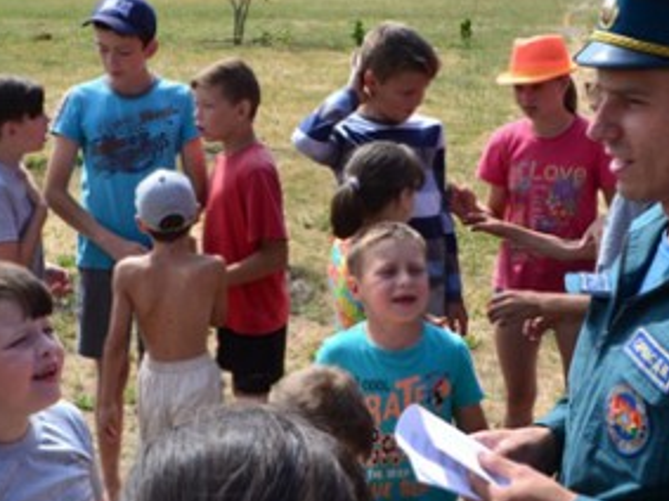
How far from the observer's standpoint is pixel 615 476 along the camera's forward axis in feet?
6.65

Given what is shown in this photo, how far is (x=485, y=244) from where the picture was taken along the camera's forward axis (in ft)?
32.0

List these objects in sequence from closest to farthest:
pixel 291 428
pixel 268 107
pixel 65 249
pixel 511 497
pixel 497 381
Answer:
pixel 291 428, pixel 511 497, pixel 497 381, pixel 65 249, pixel 268 107

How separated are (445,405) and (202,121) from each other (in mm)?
1805

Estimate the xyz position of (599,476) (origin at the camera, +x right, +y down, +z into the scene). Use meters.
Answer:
(0.46, 0.39, 2.06)

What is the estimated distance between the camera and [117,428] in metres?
4.49

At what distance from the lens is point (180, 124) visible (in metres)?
5.12

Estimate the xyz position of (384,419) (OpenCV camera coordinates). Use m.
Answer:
(0.14, 0.50, 3.46)

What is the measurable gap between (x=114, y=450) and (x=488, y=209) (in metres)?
1.92

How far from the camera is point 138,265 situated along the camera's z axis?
13.7ft

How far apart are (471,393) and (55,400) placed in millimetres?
1408

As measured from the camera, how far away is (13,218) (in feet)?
15.7

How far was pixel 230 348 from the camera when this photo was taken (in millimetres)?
4845

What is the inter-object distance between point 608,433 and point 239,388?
309 cm

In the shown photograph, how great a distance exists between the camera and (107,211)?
5029mm

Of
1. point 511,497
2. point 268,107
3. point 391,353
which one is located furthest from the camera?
point 268,107

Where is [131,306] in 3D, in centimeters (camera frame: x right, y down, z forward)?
(-74, 20, 423)

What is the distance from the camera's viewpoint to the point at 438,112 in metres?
16.2

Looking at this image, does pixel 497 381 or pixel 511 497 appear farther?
pixel 497 381

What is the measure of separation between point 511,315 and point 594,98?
120 centimetres

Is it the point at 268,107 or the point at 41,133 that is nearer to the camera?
the point at 41,133

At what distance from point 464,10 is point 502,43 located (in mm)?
10274

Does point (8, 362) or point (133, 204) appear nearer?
point (8, 362)
